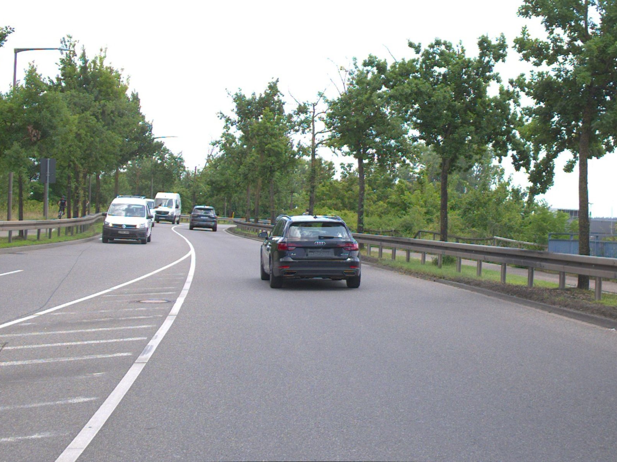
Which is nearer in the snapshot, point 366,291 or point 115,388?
point 115,388

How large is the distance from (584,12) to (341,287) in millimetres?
7399

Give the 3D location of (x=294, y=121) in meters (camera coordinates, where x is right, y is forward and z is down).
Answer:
(-0.80, 72.16, -5.97)

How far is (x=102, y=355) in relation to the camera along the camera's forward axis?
1413 cm

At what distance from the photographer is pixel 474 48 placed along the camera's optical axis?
118 feet

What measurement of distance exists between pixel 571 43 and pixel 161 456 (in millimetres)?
16826

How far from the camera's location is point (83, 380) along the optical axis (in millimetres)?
12031

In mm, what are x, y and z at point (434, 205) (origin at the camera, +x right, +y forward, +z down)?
(5698, 59979, -1169)

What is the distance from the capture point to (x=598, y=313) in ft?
62.4

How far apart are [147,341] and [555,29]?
10.4 metres

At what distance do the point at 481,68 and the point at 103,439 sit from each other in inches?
1094

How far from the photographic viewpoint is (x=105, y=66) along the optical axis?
69.3 metres

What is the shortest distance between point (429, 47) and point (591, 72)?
1403 centimetres

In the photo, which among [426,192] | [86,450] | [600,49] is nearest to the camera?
[86,450]

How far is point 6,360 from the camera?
1357 centimetres

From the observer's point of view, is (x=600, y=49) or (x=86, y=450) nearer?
(x=86, y=450)

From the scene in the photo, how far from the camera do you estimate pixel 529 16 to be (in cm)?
2234

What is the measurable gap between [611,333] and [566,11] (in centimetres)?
713

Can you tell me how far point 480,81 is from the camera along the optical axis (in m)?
35.4

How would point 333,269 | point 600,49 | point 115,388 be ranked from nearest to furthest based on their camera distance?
point 115,388 < point 600,49 < point 333,269

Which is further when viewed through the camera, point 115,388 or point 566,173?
point 566,173

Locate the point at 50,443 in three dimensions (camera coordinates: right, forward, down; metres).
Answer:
(-1.73, 8.86, 1.42)

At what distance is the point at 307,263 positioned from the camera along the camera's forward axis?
2472 cm
